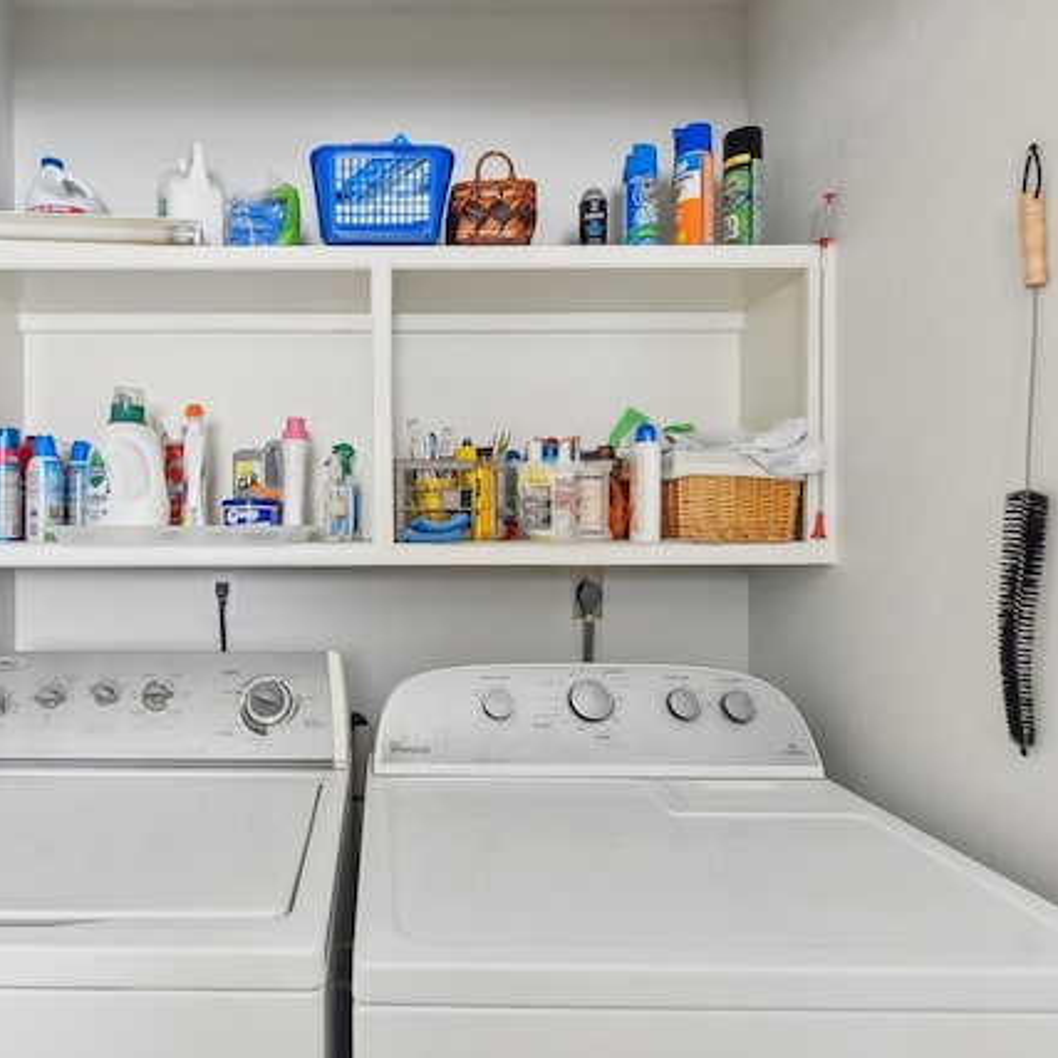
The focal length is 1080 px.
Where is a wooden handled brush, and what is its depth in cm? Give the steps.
Location: (1024, 501)
Endpoints: (1024, 754), (1034, 144)
Size in the image = sqrt((1034 - 1024)**2 + (754 - 144)**2) = 610 px
Real size ~ 65.5 cm
Distance from the camera = focal length * real size / size in the image = 1080 * 65.5 / 610 = 116.0 cm
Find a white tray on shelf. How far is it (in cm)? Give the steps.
Location: (182, 533)
Endpoints: (58, 536), (315, 533)
Size in the image = sqrt((315 - 58)**2 + (536 - 533)**2) = 257 px
Real size ~ 39.3 cm
Distance from the camera = focal length * real size / size in the image = 1080 * 39.3 / 257 = 165.2 cm
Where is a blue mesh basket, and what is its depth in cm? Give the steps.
Location: (382, 192)
Endpoints: (318, 194), (447, 189)
Size in the image = sqrt((447 - 318)**2 + (194 - 189)**2) = 129 px
Real size ~ 19.5 cm
Distance from the camera = focal length * real size / size in the image = 1080 * 19.5 / 129 = 163.3 cm
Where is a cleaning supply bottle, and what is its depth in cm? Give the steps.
Location: (135, 464)
Endpoints: (125, 387), (142, 524)
Size in the image = sqrt((142 - 125)**2 + (524 - 387)**2) = 138 px
Real size ~ 21.8 cm
Distance from the camera = focal length * real size / size in the image = 1080 * 21.8 / 138 = 170.6 cm
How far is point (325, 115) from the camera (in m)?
1.94
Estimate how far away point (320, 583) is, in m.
1.95
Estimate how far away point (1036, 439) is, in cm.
117.0
